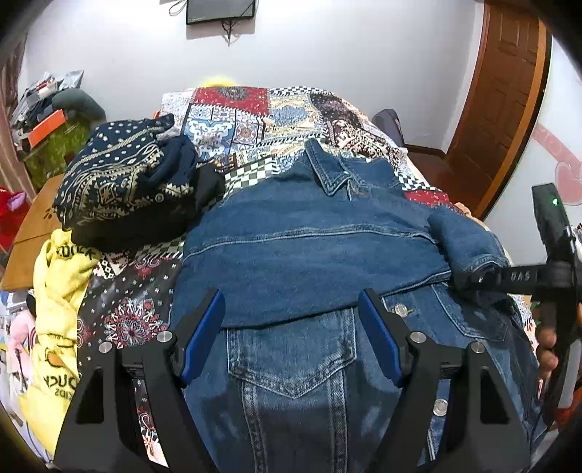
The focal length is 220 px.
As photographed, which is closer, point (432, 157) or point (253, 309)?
point (253, 309)

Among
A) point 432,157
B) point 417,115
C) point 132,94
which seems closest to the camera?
point 132,94

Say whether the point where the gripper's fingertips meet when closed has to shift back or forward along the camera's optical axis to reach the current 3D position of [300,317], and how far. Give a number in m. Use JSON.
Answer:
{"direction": "forward", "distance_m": 0.054}

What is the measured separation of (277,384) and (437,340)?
141mm

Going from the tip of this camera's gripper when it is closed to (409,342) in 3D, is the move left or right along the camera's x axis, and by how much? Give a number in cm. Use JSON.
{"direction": "right", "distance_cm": 4.4}

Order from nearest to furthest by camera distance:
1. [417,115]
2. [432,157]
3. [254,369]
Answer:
[254,369] < [417,115] < [432,157]

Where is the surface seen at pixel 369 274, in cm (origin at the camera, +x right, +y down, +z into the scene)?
(7.9, 4.1, 21.4)

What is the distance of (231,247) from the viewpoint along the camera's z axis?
0.245 metres

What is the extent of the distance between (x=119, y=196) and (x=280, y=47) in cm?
134.6

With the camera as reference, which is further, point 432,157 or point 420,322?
point 432,157

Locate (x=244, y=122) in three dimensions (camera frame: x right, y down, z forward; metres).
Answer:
(-0.122, -0.296, 0.527)

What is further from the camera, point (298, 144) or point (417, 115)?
point (417, 115)

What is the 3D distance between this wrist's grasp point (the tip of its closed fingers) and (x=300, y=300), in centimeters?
6.8

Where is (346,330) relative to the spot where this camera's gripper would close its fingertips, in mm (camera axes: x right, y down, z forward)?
(46, 45, 39)

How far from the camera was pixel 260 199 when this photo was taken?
1.016 feet

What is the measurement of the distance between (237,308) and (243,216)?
13.1cm

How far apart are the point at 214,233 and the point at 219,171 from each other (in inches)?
5.70

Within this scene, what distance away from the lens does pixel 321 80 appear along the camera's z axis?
120.4cm

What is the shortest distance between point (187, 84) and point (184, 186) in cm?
127.0

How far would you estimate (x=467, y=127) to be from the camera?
135.9cm

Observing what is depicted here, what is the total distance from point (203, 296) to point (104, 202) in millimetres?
168

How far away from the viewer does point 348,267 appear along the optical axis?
0.221 meters

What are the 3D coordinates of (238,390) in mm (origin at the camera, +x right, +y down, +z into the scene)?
(-42, 122, 140)

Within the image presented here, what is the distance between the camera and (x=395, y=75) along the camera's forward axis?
119.6cm

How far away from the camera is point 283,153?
399 millimetres

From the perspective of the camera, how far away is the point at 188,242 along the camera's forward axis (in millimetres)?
273

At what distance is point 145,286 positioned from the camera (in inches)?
9.27
